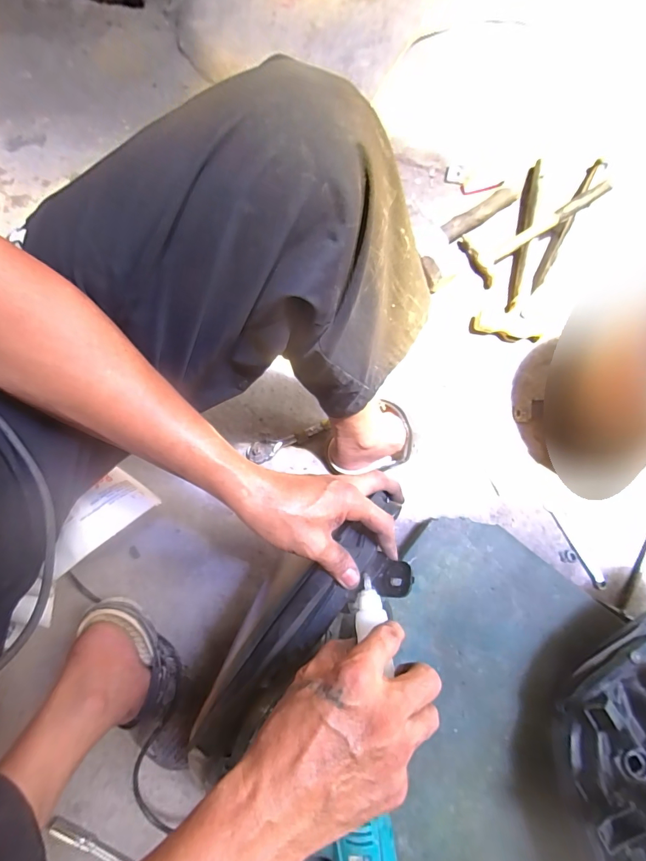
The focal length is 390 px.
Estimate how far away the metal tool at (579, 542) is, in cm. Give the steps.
Opposite edges: (553, 508), (602, 590)
True size across the view ≈ 15.2 cm
Size in the image = sqrt((602 - 553)^2 + (590 - 508)^2) = 96 px
Depth = focal length * true size / size in the image = 390 * 15.2 / 96 = 61.8 cm
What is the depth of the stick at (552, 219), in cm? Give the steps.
Opposite edges: (488, 260), (611, 185)
True size across the view ≈ 25.6 cm
Size in the image = sqrt((611 - 488)^2 + (260 - 185)^2) = 144 px
Depth = focal length * true size / size in the image = 390 * 25.6 / 144 = 69.3 cm
